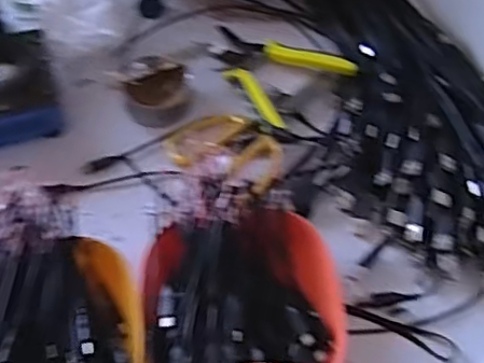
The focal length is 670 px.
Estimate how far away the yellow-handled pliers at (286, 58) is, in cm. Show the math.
Edges: (220, 32), (358, 67)
Physical span across the view ≈ 13.4 cm
Span in pixels = √((358 − 220)² + (67 − 32)²) = 142 px
Distance = focal length × physical span / span in pixels = 670 × 13.4 / 142 = 63.2 cm
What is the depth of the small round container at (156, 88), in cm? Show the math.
Edges: (156, 56), (156, 128)
Physical span across the view ≈ 6.5 cm
Span in pixels = 128 − 56 = 72 px
Distance = focal length × physical span / span in pixels = 670 × 6.5 / 72 = 60.5 cm
